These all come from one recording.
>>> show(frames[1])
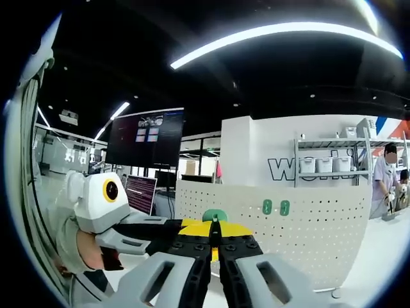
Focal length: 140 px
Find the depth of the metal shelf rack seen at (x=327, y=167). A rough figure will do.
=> approximately 1.6 meters
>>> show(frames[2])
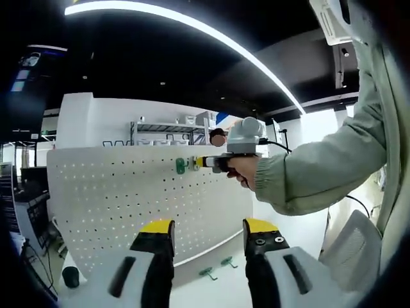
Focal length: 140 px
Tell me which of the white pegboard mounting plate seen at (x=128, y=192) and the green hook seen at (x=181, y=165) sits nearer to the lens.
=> the white pegboard mounting plate
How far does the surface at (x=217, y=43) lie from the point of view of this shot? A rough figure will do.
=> approximately 1.7 meters
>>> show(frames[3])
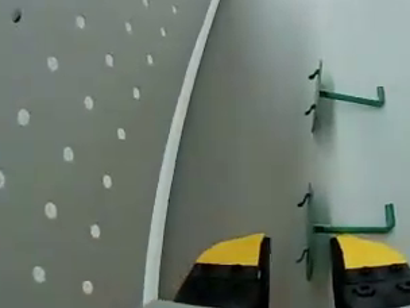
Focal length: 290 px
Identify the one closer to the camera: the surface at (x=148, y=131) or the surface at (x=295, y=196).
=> the surface at (x=295, y=196)
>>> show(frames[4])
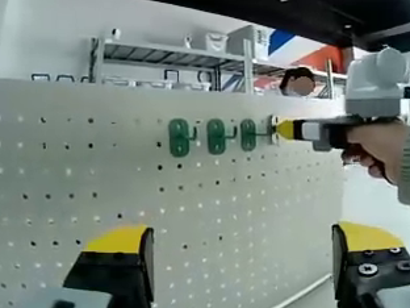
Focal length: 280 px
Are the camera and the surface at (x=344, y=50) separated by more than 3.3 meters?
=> yes
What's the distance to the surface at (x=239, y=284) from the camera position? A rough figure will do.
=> approximately 0.4 meters
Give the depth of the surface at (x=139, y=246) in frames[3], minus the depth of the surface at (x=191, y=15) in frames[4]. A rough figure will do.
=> -2.9 meters
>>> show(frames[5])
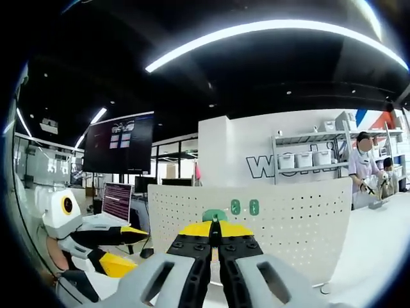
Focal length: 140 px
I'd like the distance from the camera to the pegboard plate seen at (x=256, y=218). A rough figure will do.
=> approximately 0.3 meters
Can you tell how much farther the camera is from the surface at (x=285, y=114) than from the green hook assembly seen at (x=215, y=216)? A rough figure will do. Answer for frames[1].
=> approximately 2.5 meters
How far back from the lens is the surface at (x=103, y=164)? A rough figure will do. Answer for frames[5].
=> approximately 0.6 meters
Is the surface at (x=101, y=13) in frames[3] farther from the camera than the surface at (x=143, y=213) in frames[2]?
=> no
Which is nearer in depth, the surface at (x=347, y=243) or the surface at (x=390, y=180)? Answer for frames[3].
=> the surface at (x=347, y=243)
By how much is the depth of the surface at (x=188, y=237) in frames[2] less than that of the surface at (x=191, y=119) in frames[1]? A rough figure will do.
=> 3.4 meters
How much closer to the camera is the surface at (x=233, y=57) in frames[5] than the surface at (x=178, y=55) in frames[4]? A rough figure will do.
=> 0.9 meters
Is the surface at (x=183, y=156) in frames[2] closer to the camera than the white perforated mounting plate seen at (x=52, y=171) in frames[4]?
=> no
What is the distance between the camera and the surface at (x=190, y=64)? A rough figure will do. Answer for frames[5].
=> approximately 1.9 meters
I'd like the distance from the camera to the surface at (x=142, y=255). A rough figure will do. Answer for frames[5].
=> approximately 0.5 meters
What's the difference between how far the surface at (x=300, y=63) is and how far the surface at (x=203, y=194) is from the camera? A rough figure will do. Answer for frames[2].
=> approximately 1.5 meters
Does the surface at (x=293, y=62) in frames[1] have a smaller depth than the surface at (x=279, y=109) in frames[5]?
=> yes
